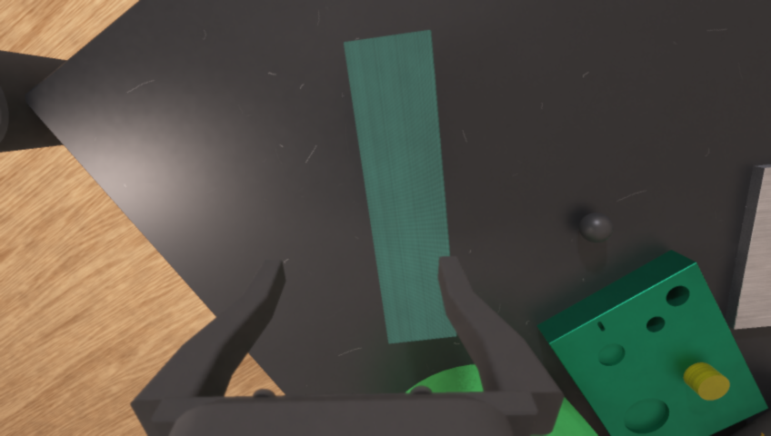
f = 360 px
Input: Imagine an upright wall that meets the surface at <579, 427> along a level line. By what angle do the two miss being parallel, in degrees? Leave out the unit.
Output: 5
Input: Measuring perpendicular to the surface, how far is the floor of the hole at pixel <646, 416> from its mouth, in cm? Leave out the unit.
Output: 0.5
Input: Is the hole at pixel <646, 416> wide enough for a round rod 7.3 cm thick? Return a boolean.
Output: False
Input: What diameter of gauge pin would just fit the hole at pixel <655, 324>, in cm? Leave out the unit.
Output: 1.7
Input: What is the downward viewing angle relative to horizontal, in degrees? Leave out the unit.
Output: 73
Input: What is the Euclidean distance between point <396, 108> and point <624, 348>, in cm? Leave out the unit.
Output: 34.0
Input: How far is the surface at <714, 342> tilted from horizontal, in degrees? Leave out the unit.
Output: 0
